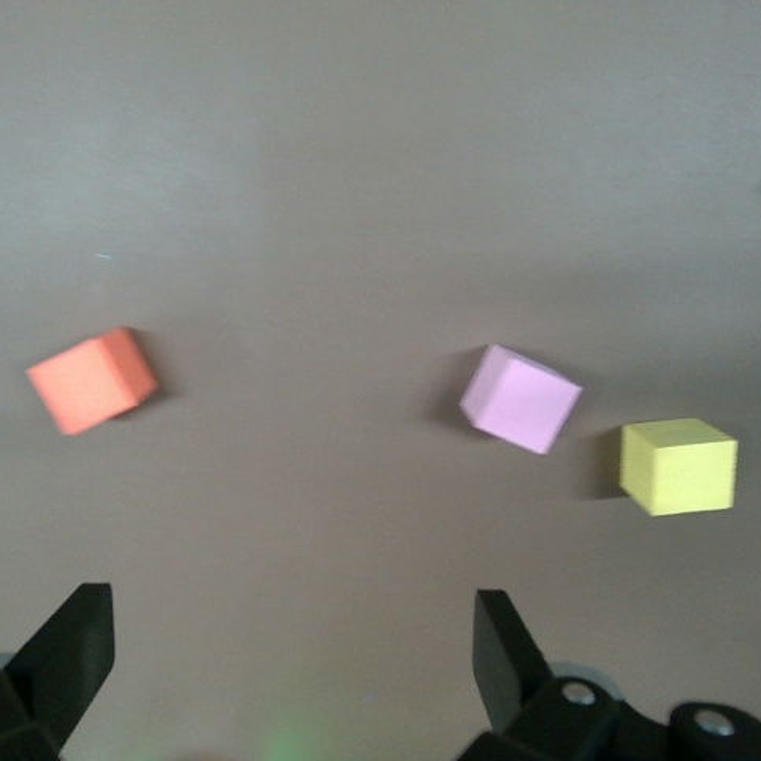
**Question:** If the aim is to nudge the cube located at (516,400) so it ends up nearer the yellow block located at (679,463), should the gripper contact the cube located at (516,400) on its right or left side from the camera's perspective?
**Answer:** left

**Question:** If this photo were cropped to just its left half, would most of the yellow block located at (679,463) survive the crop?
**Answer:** no

